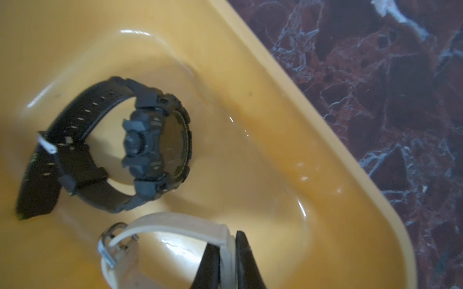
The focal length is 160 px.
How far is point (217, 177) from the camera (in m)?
0.128
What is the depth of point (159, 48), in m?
0.120
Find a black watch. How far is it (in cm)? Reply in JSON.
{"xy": [158, 134], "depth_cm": 7.9}
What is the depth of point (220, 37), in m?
0.075
